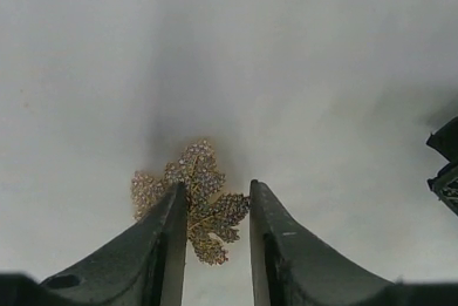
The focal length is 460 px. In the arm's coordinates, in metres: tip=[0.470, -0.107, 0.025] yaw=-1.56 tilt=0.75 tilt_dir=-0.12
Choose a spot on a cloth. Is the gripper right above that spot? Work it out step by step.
Cloth: at (61, 18)
Spot straight below the gripper: (217, 192)
Offset right in the picture ≈ -0.047 m
Offset up in the picture ≈ 0.057 m
Picture right, in the arm's axes = (cos(yaw), sin(yaw)) = (cos(-1.56), sin(-1.56)) = (0.011, -1.000)
Picture up, in the arm's axes = (-sin(yaw), cos(yaw)) = (1.000, 0.011)
Move = offset right × picture right + offset up × picture up = -0.047 × (0.011, -1.000) + 0.057 × (1.000, 0.011) = (0.056, 0.048) m
Target = tip + move = (0.470, -0.107) + (0.056, 0.048) = (0.526, -0.059) m
Length of the move = √(0.056² + 0.048²) = 0.074 m
Lined up (within 0.02 m)? 0.074 ≥ 0.02, so no
